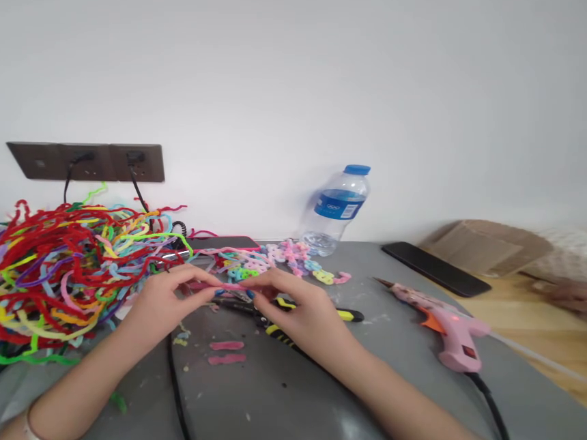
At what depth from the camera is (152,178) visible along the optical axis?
304 mm

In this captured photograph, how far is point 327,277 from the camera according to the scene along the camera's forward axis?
41.0cm

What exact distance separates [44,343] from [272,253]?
14.86 inches

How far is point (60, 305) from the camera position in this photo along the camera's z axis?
174 millimetres

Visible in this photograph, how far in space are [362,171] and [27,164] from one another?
54.7cm

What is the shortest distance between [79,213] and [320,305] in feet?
1.170

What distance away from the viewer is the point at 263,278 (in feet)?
0.826

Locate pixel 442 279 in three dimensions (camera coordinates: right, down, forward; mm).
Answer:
(244, 144, 550)

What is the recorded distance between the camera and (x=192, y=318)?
277 millimetres

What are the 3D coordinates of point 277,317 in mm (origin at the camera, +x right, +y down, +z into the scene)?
(-17, 133, 240)

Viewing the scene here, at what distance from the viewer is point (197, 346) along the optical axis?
25.1cm

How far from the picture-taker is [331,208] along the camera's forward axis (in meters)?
0.411

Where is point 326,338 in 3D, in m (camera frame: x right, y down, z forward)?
(0.026, 0.144, 0.233)

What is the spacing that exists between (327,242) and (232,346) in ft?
1.062

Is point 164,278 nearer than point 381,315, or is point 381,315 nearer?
point 164,278

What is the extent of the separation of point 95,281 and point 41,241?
0.103m

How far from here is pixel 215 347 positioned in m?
0.254

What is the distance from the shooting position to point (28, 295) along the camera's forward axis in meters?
0.148

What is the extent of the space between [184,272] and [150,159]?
248 millimetres
